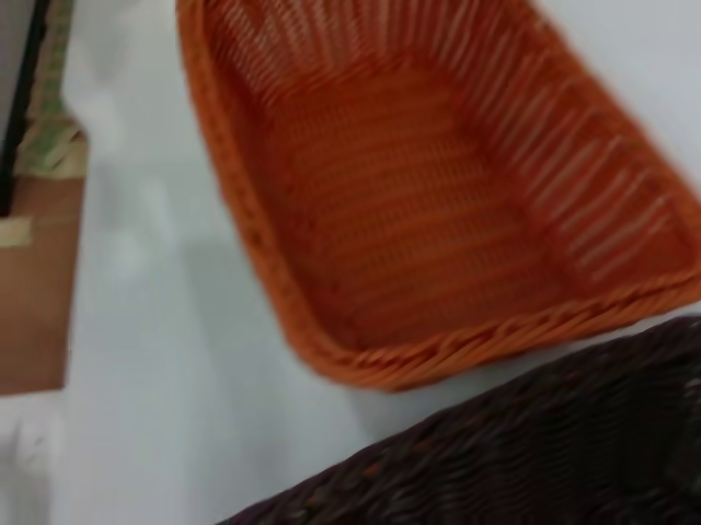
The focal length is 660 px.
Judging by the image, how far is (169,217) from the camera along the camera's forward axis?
403 mm

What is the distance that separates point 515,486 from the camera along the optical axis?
278 mm

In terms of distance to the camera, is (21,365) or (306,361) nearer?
(306,361)

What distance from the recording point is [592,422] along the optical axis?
0.275 meters

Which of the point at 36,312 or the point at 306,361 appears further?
the point at 36,312

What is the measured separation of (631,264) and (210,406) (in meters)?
0.221

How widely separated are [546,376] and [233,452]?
0.514 feet

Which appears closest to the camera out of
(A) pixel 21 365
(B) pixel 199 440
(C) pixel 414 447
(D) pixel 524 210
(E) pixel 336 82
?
(C) pixel 414 447

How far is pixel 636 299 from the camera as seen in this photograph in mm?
270

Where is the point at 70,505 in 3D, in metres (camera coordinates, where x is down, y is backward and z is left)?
(0.113, -0.311, 0.133)

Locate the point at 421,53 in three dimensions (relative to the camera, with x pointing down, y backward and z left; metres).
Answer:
(-0.148, -0.468, -0.044)

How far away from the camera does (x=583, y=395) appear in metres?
0.262

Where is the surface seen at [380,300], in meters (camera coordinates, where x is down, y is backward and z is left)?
(0.020, -0.363, -0.012)

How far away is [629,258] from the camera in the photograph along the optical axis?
0.330 metres

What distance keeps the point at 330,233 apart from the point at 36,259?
854 millimetres

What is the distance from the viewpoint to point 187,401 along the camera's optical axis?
339 mm

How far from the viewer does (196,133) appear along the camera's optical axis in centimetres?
44.1

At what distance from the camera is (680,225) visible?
30.0cm

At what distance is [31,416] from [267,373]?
1.851ft

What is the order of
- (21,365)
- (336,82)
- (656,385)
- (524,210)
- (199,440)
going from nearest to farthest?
(656,385), (199,440), (524,210), (336,82), (21,365)

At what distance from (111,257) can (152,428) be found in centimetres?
11.0

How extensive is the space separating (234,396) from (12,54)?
1.180 metres

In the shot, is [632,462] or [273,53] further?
[273,53]
